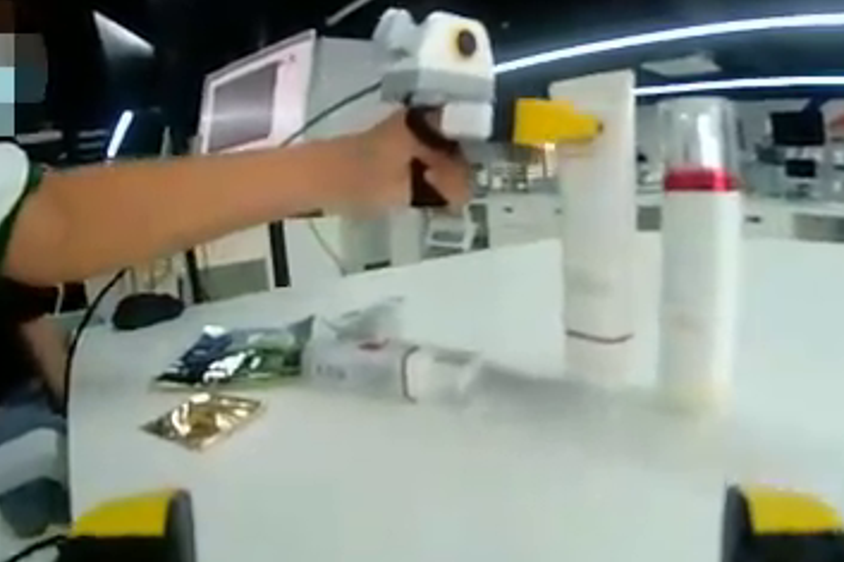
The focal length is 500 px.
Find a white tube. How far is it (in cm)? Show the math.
Pixel: (594, 168)
Endpoints: (563, 232), (635, 228)
Apparent span = √((635 - 563)² + (232 - 228)²) = 72 px
Actual span ≈ 4.2 cm
Distance from the camera = focal length · actual span / apparent span = 500 · 4.2 / 72 = 29.2 cm
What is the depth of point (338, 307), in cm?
56.1
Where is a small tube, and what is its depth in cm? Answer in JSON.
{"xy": [701, 214], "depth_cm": 22.8}
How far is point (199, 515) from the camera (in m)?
0.182
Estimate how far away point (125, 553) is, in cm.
7.1
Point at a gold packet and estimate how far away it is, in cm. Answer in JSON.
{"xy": [202, 419], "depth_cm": 27.0}
